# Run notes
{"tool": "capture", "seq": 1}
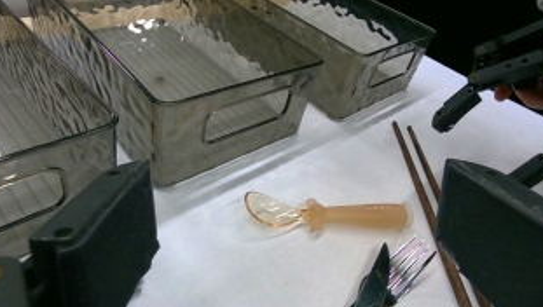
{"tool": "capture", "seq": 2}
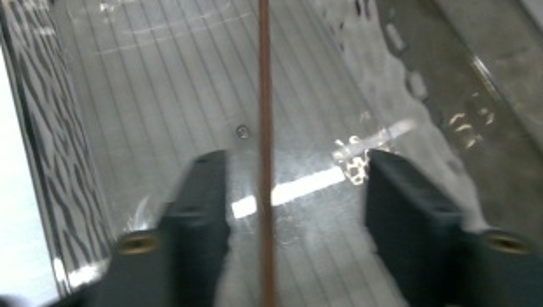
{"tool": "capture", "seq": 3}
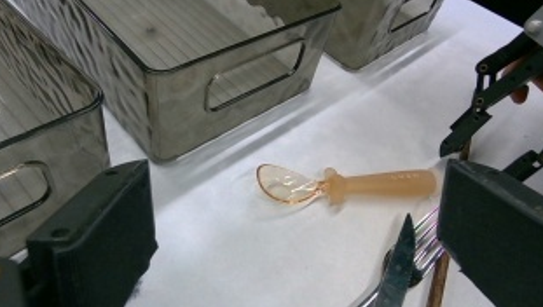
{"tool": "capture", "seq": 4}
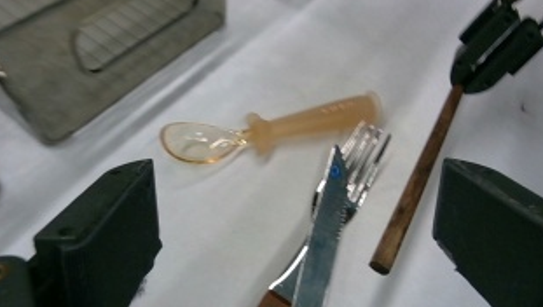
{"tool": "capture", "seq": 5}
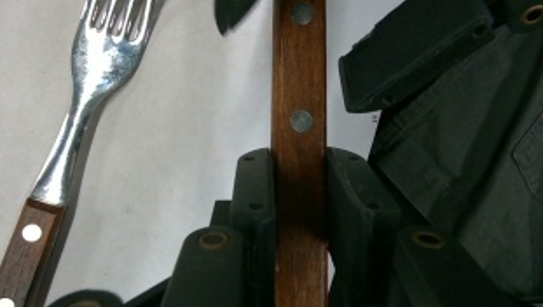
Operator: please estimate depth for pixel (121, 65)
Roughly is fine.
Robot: ~14 cm
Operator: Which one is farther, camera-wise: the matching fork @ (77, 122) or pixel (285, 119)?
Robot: the matching fork @ (77, 122)
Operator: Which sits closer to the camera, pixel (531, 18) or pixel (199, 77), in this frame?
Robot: pixel (531, 18)
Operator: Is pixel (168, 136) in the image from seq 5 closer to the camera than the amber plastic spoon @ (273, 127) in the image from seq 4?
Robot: yes
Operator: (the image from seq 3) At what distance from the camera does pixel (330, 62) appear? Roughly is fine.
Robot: ~35 cm
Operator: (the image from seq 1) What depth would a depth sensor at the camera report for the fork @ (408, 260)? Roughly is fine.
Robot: ~27 cm
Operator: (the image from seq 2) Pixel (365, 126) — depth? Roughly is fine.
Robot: ~21 cm
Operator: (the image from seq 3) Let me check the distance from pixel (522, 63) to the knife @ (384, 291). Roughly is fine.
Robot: ~17 cm
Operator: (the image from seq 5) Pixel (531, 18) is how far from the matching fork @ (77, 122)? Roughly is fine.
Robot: ~14 cm
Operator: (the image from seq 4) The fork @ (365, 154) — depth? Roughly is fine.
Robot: ~23 cm
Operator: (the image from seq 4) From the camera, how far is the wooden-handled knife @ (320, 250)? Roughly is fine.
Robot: ~18 cm
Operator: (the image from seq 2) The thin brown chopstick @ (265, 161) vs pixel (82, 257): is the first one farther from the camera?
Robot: yes
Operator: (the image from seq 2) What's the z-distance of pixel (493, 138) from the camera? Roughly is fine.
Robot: ~14 cm
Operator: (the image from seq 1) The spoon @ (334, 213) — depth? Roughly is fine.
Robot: ~28 cm
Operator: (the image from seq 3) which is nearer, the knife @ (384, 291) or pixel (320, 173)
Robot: the knife @ (384, 291)
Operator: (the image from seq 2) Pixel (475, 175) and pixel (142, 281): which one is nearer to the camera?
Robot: pixel (142, 281)
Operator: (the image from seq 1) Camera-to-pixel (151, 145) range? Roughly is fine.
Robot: ~25 cm
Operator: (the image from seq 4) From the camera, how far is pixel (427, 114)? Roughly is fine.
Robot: ~25 cm
